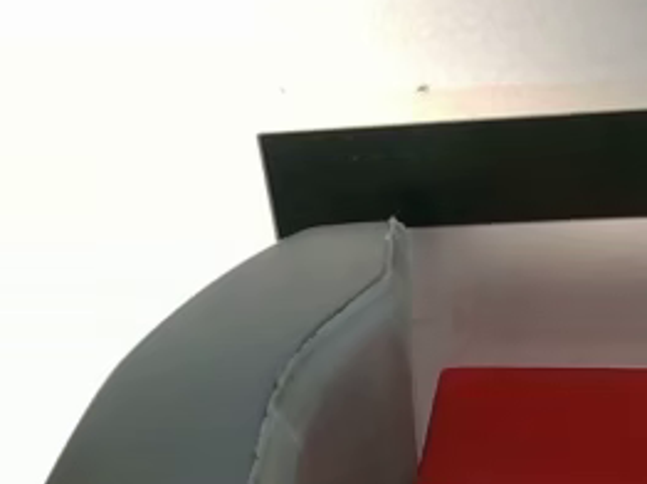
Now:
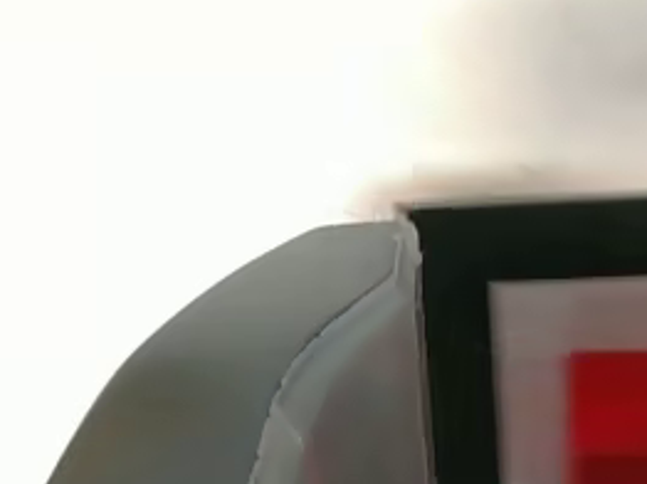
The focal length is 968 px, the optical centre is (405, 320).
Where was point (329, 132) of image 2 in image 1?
[169, 39]
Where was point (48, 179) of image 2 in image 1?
out of view
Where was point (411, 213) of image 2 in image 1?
[276, 141]
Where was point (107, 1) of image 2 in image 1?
out of view
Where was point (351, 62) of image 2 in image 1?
out of view
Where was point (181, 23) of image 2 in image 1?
out of view
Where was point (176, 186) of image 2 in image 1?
out of view
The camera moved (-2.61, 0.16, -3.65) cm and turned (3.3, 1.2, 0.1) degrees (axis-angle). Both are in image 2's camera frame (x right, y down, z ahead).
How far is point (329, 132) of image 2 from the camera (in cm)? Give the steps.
Match in image 1: (169, 39)
Lens distortion: small
Corrected for the turn = (169, 39) rotated by (-3.3, -1.2, -0.1) degrees = (151, 98)
Parallax in x = 151 - 329 = -178 px
Pixels from centre = 151 - 405 = -254 px
Depth = (focal length * move right - pixels from centre * move ahead) / parallax = (968 * (-2.61) - (-254) * (-3.65)) / (-178) = (-2526.48 - 927.1) / (-178) = -3453.58 / (-178) = 19.4 cm
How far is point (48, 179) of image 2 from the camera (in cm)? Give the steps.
Match in image 1: out of view, so can't triangulate
Estimated depth: about 20.3 cm
